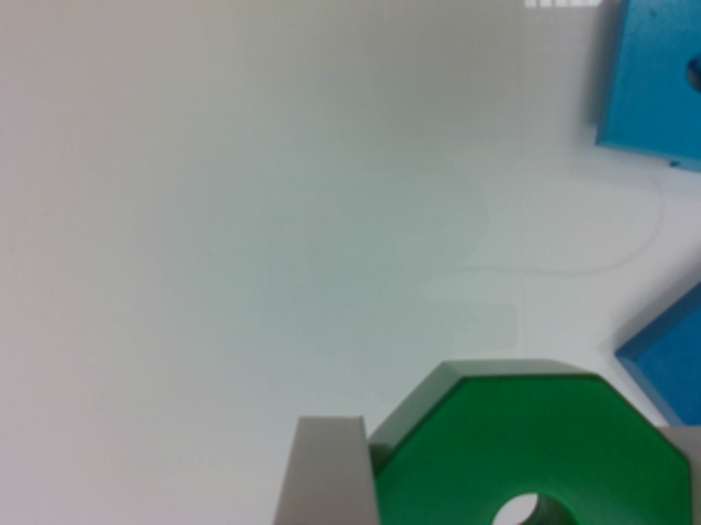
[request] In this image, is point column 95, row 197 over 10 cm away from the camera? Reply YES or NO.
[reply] YES
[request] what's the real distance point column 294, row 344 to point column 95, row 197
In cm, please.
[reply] 9.9 cm
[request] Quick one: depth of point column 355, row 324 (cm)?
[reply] 27.3 cm
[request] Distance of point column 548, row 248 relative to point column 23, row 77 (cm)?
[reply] 22.2 cm
